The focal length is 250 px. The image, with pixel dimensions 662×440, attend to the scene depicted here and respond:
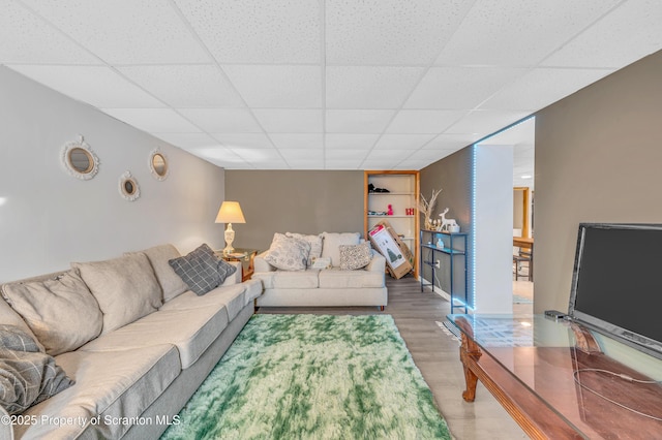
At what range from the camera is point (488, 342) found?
1.57 m

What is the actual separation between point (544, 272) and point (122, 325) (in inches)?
137

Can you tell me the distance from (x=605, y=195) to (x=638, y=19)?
1.01m

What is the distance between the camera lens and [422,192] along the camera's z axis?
16.5ft

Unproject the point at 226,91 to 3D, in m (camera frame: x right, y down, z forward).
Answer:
(-0.79, -0.98, 1.88)

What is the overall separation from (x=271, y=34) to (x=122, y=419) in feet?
6.70

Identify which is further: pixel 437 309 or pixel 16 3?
pixel 437 309

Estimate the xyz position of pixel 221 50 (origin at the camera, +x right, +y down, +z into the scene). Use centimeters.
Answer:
(-62, -97, 142)

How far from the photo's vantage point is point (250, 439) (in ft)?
4.65

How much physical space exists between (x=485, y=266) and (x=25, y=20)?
4.40 m

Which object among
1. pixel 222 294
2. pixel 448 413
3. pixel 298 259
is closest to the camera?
pixel 448 413

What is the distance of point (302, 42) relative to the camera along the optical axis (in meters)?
1.37

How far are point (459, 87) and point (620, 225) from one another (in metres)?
1.29

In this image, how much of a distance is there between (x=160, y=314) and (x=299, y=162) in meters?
3.10

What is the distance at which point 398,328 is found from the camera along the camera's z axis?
2801 mm

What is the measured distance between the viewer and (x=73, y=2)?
1.12m

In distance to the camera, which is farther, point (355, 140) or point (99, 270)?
point (355, 140)

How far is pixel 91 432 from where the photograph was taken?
1.03 m

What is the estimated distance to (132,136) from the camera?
270cm

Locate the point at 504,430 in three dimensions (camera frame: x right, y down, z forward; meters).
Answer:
(1.05, 1.27, 1.51)

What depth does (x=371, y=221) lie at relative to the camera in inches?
214

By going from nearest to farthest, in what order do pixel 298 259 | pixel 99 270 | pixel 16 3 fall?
pixel 16 3
pixel 99 270
pixel 298 259

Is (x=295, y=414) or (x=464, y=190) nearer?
(x=295, y=414)
